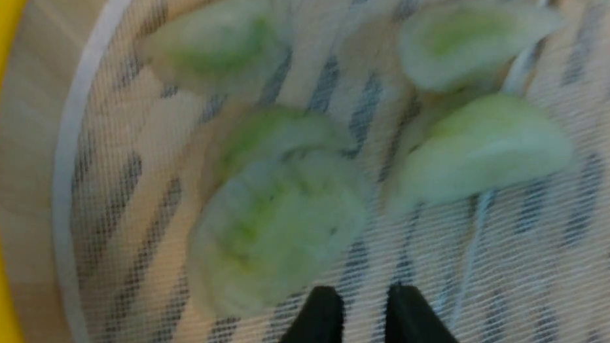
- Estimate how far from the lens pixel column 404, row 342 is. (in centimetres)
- Estimated at 9.0 cm.
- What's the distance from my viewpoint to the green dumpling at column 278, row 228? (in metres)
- Estimated at 0.153 m.
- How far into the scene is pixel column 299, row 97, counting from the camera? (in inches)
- Approximately 6.9 in.
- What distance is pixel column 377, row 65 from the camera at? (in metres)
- Close to 0.178 m.
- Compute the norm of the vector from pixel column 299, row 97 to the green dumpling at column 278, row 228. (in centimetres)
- Somewhere around 4.4 cm.
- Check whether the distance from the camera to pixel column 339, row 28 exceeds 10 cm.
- Yes.
